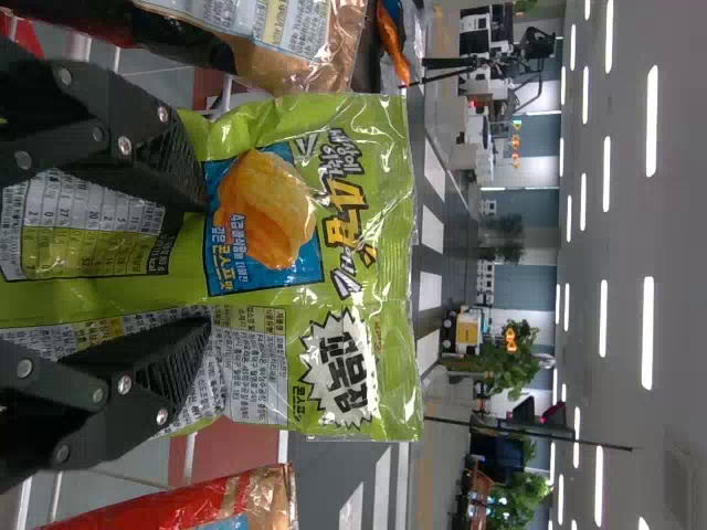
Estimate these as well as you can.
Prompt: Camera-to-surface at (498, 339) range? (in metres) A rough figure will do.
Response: approximately 7.0 m

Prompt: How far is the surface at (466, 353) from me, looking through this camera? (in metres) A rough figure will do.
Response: approximately 6.8 m

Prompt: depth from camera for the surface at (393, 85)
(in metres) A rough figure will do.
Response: approximately 1.4 m

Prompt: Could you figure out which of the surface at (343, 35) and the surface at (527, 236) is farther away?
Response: the surface at (527, 236)

